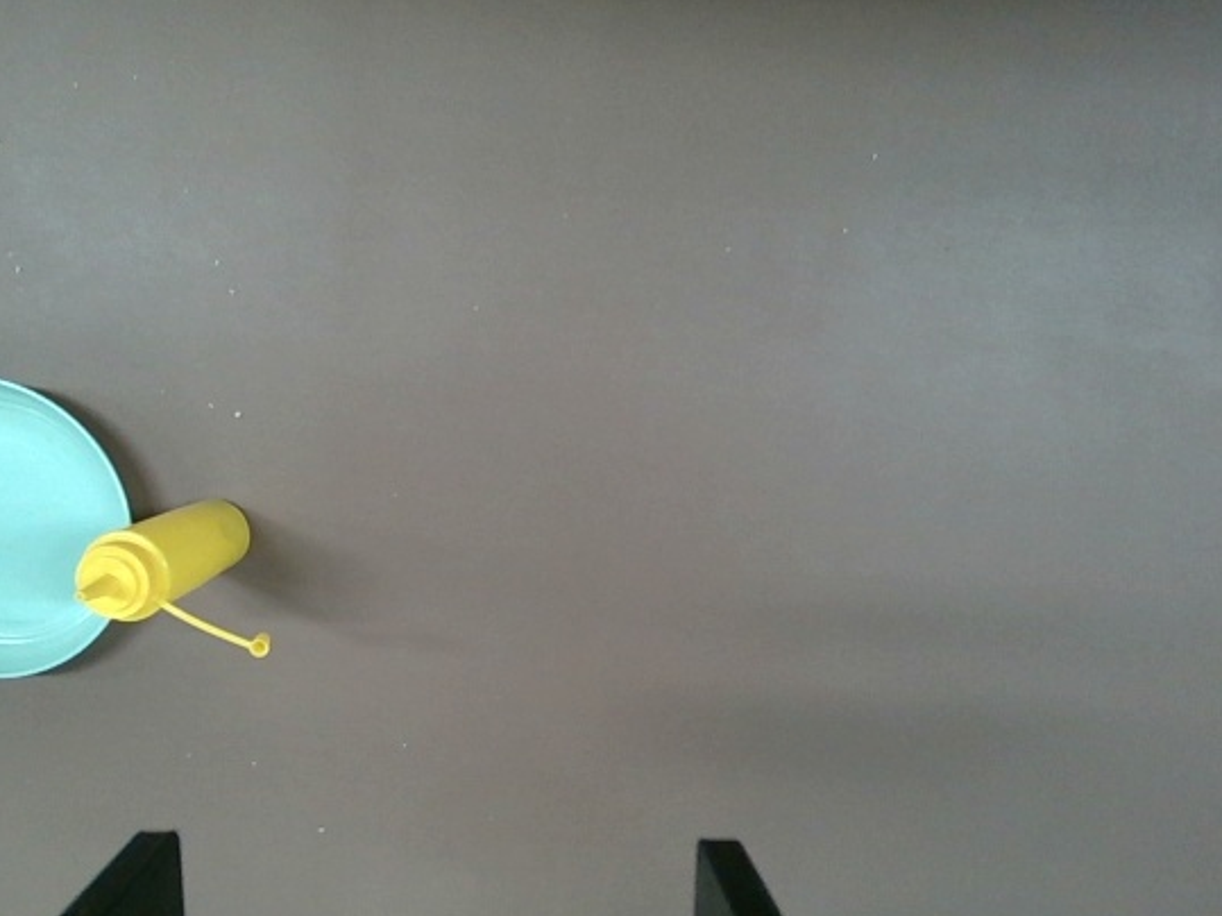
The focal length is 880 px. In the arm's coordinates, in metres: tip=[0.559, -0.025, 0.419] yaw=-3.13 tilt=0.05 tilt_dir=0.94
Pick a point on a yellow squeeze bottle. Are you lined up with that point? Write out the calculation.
Yellow squeeze bottle: pixel (132, 574)
Where the gripper would land: (500, 531)
Error right in the picture: about -0.180 m
Error up in the picture: about 0.001 m
Picture right, in the arm's axes = (cos(yaw), sin(yaw)) = (cos(-3.13), sin(-3.13)) = (-1.000, -0.012)
Picture up, in the arm's axes = (-sin(yaw), cos(yaw)) = (0.012, -1.000)
Move = error right * picture right + error up * picture up = -0.180 * (-1.000, -0.012) + 0.001 * (0.012, -1.000) = (0.180, 0.001) m
New position = tip + move = (0.559, -0.025) + (0.180, 0.001) = (0.739, -0.024) m
Distance to move = sqrt(0.180^2 + 0.001^2) = 0.180 m
Lined up (within 0.02 m)? 0.180 >= 0.02, so no
